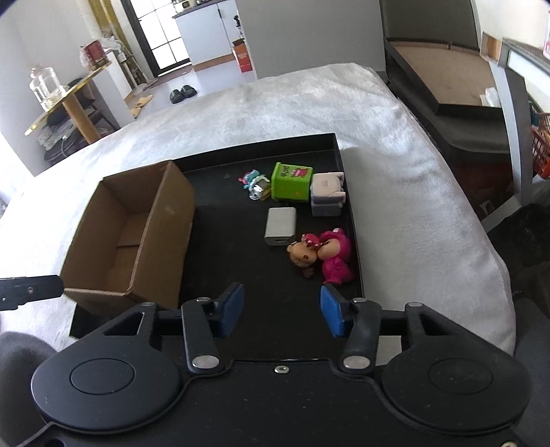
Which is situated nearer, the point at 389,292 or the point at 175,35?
the point at 389,292

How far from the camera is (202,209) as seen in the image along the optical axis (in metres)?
0.378

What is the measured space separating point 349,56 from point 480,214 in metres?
1.300

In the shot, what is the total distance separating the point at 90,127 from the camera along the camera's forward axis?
2.981 feet

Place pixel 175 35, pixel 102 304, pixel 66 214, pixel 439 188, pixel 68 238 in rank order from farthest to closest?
1. pixel 175 35
2. pixel 66 214
3. pixel 68 238
4. pixel 439 188
5. pixel 102 304

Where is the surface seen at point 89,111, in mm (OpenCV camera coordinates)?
(-1284, -773, 1229)

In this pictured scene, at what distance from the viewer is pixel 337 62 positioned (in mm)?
1348

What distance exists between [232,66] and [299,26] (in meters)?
1.106

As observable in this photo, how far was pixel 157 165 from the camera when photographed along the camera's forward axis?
316 mm

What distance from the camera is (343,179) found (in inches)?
12.23

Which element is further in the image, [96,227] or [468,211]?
[96,227]

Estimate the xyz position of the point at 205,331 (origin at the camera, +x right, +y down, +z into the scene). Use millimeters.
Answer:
(-23, 32, 71)

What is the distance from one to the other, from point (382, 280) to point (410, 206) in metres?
0.110

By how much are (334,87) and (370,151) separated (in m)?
0.245

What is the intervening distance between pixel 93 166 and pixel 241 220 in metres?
0.614

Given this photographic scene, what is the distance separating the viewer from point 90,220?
304 mm

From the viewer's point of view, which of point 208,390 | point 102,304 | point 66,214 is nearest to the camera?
point 208,390

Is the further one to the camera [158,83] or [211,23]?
[158,83]

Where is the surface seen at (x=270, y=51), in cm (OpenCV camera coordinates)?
(-6.9, -105.4, 127.7)

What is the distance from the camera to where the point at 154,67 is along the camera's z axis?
95.71 inches

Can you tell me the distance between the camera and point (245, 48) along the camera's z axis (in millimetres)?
1677

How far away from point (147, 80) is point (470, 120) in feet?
10.865

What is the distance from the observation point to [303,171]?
0.319 metres
